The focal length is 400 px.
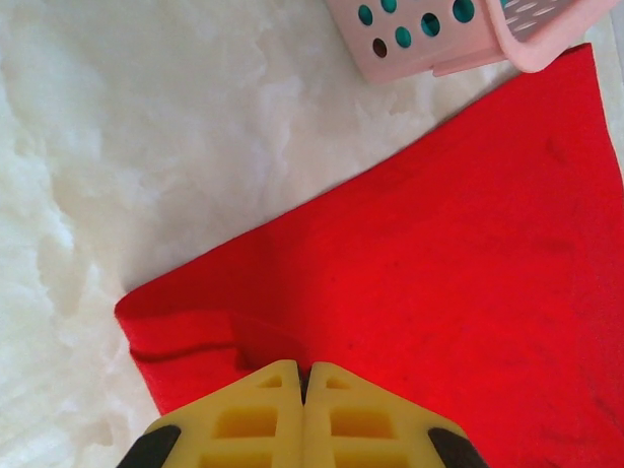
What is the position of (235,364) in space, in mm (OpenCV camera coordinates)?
(-35, 60, 180)

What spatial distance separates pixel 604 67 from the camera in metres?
0.322

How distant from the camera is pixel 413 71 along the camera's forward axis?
173mm

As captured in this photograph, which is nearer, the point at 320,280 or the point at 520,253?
the point at 320,280

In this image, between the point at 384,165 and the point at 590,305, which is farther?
the point at 590,305

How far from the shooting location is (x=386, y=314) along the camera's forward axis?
0.224 meters

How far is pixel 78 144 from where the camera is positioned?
0.141 meters

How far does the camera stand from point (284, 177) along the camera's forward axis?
0.185 m

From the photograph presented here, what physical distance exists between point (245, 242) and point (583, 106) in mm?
268

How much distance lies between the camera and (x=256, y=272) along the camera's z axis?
18.1 cm

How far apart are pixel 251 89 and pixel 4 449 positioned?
16.6cm

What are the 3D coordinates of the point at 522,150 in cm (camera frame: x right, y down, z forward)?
(14.2, -5.6, 27.2)

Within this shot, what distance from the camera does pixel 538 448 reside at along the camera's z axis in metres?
0.316

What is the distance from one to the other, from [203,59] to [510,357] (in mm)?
277

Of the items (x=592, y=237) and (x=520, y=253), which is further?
(x=592, y=237)

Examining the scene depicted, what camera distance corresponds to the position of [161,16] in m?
0.152

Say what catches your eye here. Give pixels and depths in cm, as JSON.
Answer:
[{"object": "red t-shirt", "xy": [439, 266], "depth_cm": 24.3}]

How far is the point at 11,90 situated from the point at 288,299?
13.4cm
